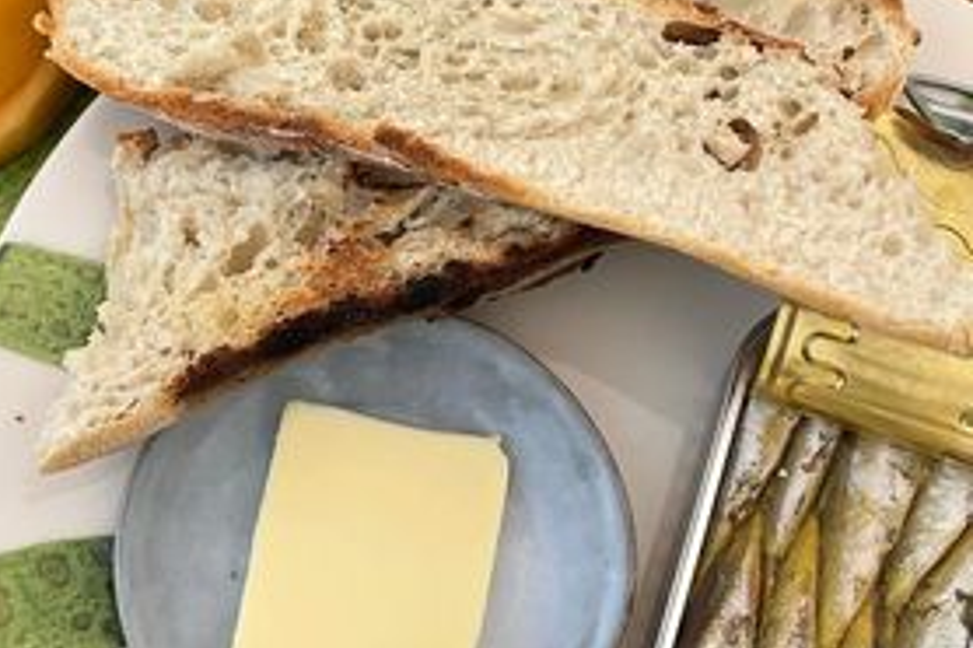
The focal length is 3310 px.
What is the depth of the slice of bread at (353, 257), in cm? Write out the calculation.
Edge pixels: (48, 469), (601, 239)
Physical span ≈ 11.4 cm
Apparent span = √((601 - 48)² + (469 - 239)²) = 599 px
Distance from the camera = focal length × physical span / apparent span = 3310 × 11.4 / 599 = 63.0 cm
